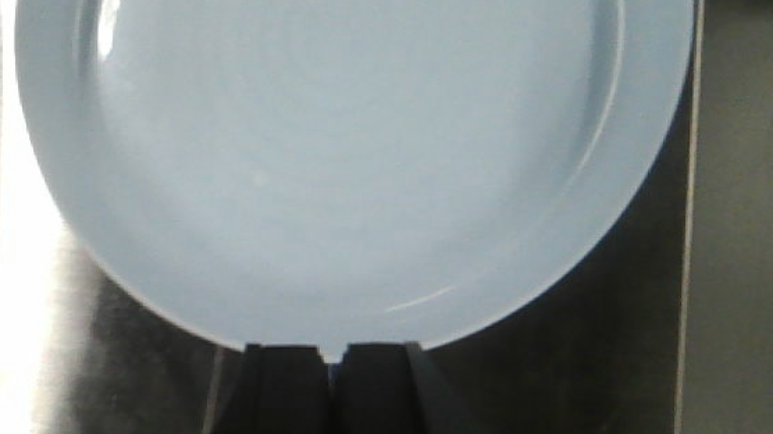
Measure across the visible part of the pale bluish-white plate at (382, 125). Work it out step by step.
Real span ≈ 18.2 cm
Edges: (28, 125), (668, 125)
Span in the image = 668 − 28 = 640 px
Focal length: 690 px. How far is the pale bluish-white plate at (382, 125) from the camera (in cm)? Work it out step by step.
Depth = focal length × real span ÷ span in the image = 690 × 18.2 ÷ 640 = 19.6 cm
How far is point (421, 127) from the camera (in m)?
0.205
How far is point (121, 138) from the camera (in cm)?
21.1
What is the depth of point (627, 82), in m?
0.195
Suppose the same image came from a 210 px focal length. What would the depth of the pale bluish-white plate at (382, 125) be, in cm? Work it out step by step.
Depth = focal length × real span ÷ span in the image = 210 × 18.2 ÷ 640 = 6.0 cm
